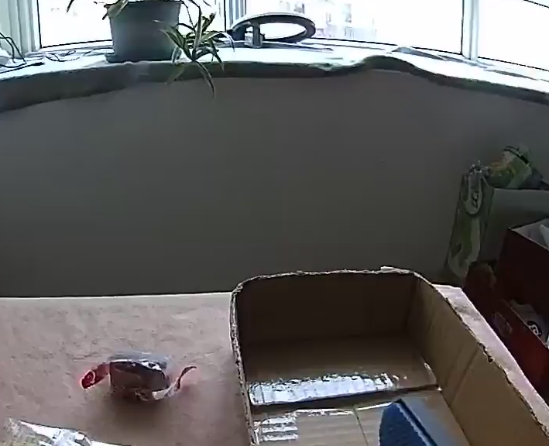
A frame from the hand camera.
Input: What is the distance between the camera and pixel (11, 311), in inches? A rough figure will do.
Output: 16 in
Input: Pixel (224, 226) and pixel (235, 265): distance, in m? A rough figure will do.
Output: 0.09 m
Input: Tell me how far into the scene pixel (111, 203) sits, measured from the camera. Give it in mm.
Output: 840 mm
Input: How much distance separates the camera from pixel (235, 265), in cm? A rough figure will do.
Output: 94 cm
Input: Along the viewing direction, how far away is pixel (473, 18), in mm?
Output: 1587 mm
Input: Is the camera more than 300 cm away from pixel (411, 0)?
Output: no
